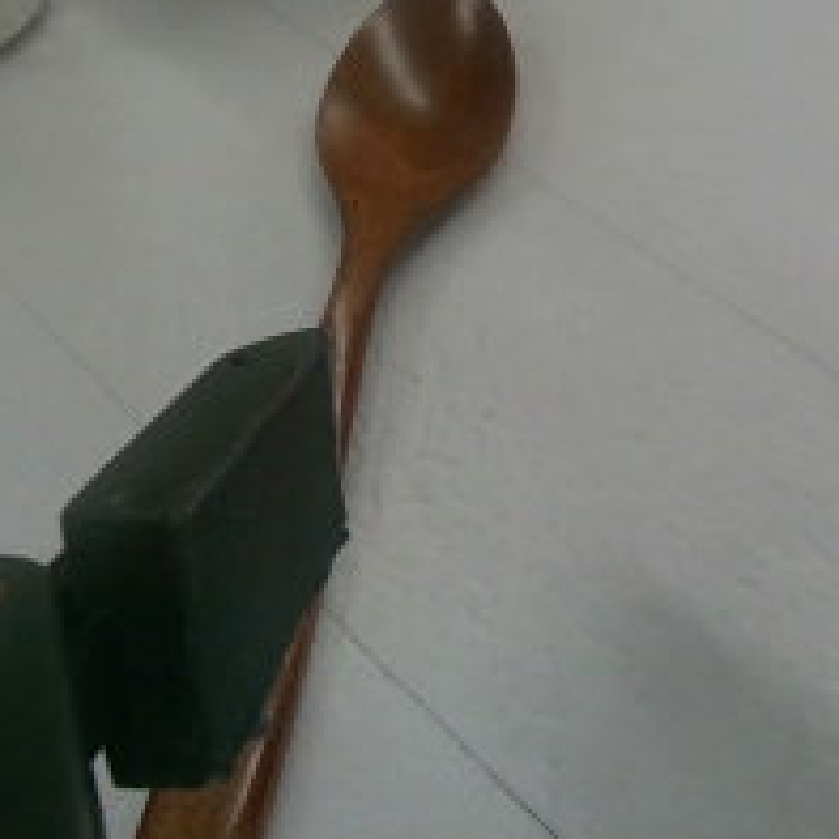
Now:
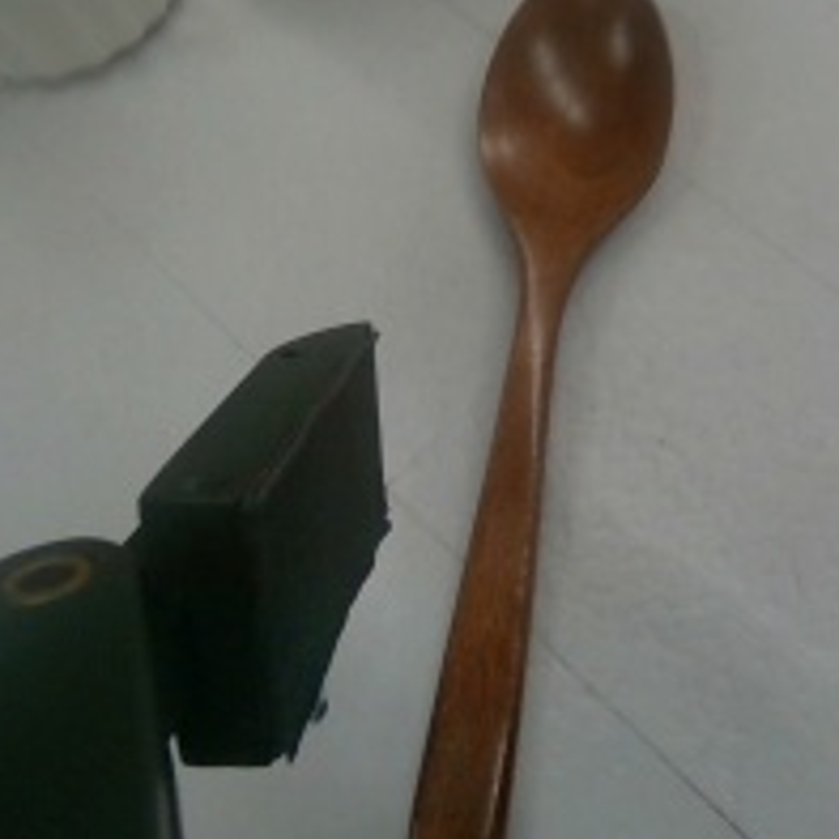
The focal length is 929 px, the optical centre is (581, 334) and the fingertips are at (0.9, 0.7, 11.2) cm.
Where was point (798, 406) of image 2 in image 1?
[637, 378]
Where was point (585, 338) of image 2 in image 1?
[415, 316]
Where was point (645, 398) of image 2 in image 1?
[474, 371]
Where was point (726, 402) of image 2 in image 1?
[560, 374]
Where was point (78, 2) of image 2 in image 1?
out of view
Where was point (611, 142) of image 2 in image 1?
[451, 137]
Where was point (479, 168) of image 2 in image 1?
[316, 162]
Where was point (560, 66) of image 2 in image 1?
[404, 61]
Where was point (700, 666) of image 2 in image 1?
[517, 644]
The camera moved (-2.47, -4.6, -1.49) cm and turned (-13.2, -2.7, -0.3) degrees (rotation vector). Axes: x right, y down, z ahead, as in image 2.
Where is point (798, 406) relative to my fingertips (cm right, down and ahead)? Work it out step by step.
Same point in image 1: (637, 378)
Lens distortion: small
Without the rotation = (637, 378) rotated by (13.2, 2.7, 0.3) degrees = (683, 162)
Disparity in y = 162 - 406 = -244 px
Pixels from centre = 162 - 334 = -172 px
Depth = (focal length * move down - pixels from centre * move ahead) / disparity = (929 * (-4.6) - (-172) * (-1.49)) / (-244) = (-4273.4 - 256.28) / (-244) = -4529.68 / (-244) = 18.6 cm
Right of the camera = (x - centre x) * depth / focal length = (798 - 581) * 18.6 / 929 = 4.3 cm
Down from the camera = (y - centre y) * depth / focal length = (406 - 334) * 18.6 / 929 = 1.4 cm
Offset = (right, down, depth) - fingertips = (4.3, 1.4, 18.6) - (0.9, 0.7, 11.2) = (3.4, 0.7, 7.4) cm
If I closed now, would that point be between the fingertips? no
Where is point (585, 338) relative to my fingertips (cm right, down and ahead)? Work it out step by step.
Same point in image 1: (415, 316)
Lens distortion: small
Without the rotation = (415, 316) rotated by (13.2, 2.7, 0.3) degrees = (456, 97)
Disparity in y = 97 - 338 = -241 px
Pixels from centre = 97 - 334 = -237 px
Depth = (focal length * move down - pixels from centre * move ahead) / disparity = (929 * (-4.6) - (-237) * (-1.49)) / (-241) = (-4273.4 - 353.13) / (-241) = -4626.53 / (-241) = 19.2 cm
Right of the camera = (x - centre x) * depth / focal length = (585 - 581) * 19.2 / 929 = 0.1 cm
Down from the camera = (y - centre y) * depth / focal length = (338 - 334) * 19.2 / 929 = 0.1 cm
Offset = (right, down, depth) - fingertips = (0.1, 0.1, 19.2) - (0.9, 0.7, 11.2) = (-0.8, -0.6, 8.0) cm
If I closed now, would that point be between the fingertips? no
